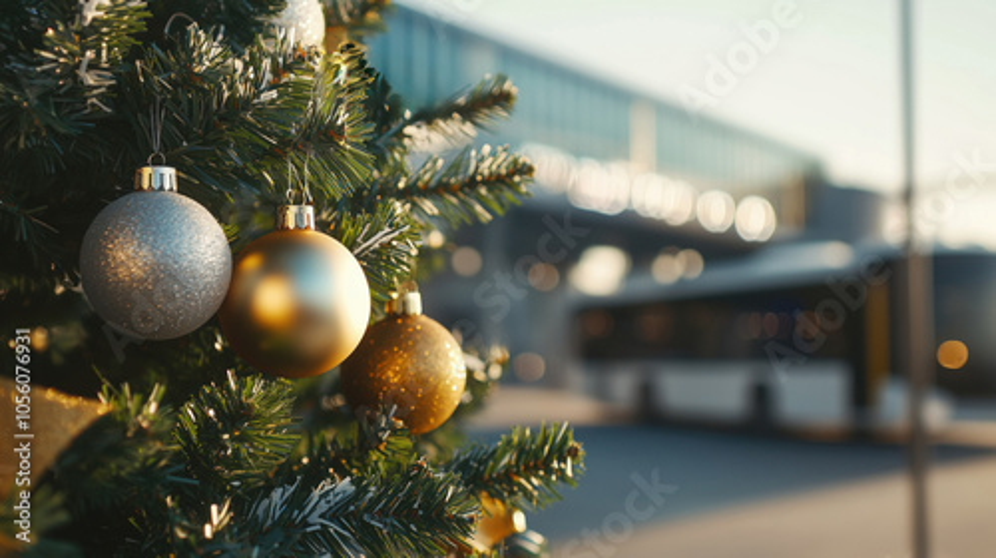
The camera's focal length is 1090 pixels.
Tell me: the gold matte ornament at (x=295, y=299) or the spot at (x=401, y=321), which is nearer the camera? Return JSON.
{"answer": "gold matte ornament at (x=295, y=299)"}
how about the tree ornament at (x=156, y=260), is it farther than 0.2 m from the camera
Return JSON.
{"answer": true}
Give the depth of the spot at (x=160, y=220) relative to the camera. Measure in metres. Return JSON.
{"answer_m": 0.422}
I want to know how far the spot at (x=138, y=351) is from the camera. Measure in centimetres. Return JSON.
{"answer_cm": 55.2}
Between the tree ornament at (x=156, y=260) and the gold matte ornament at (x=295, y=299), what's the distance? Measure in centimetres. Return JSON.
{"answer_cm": 5.8}
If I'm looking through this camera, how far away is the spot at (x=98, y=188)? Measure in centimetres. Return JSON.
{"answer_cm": 49.0}
